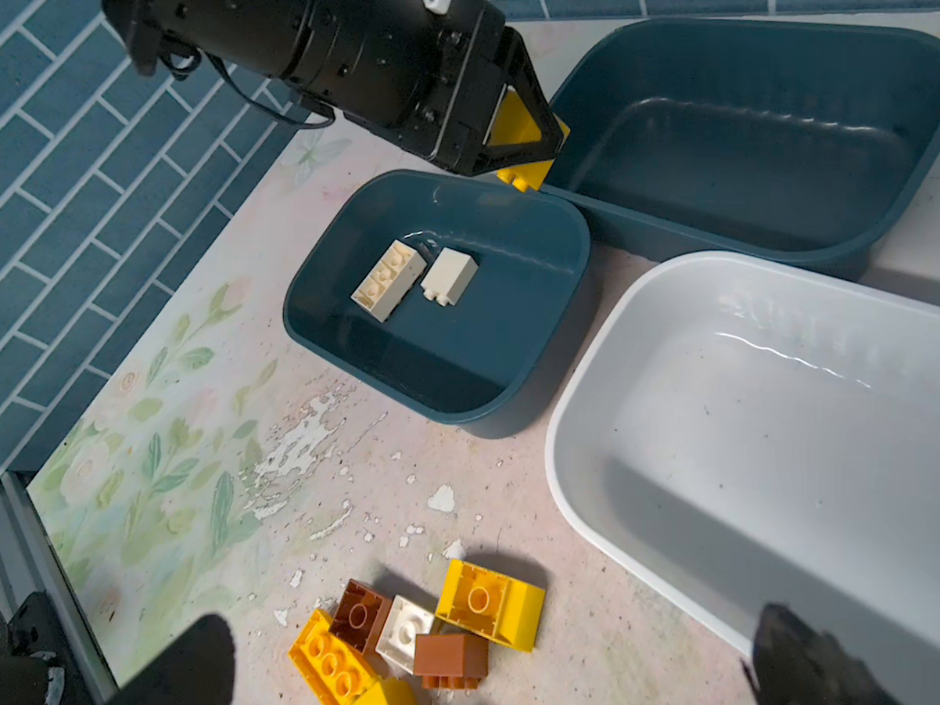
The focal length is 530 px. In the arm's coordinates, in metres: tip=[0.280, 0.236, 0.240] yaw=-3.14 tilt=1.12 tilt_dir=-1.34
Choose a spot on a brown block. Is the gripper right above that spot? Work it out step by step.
Brown block: pixel (447, 656)
Spot straight below the gripper: (670, 690)
Offset right in the image ≈ -0.110 m
Offset up in the image ≈ 0.016 m
Image right, in the arm's axes = (cos(yaw), sin(yaw)) = (cos(-3.14), sin(-3.14)) = (-1.000, -0.002)
Image up, in the arm's axes = (-sin(yaw), cos(yaw)) = (0.002, -1.000)
Move = offset right × image right + offset up × image up = -0.110 × (-1.000, -0.002) + 0.016 × (0.002, -1.000) = (0.110, -0.016) m
New position = tip + move = (0.280, 0.236) + (0.110, -0.016) = (0.390, 0.220) m
Distance to move = √(0.110² + (-0.016)²) = 0.111 m
Lined up (within 0.02 m)? 0.111 ≥ 0.02, so no
